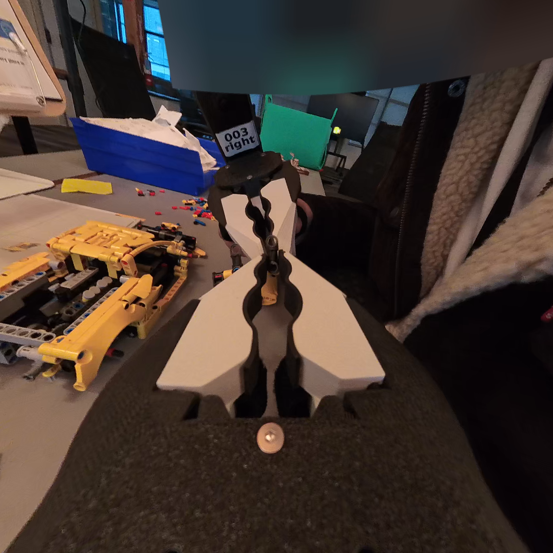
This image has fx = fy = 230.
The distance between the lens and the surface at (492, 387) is 16.4 centimeters.
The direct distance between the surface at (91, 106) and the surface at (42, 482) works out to 501.8 centimeters.
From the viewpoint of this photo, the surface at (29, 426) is 14.9 centimeters away.
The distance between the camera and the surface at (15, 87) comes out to 34.3 centimeters.
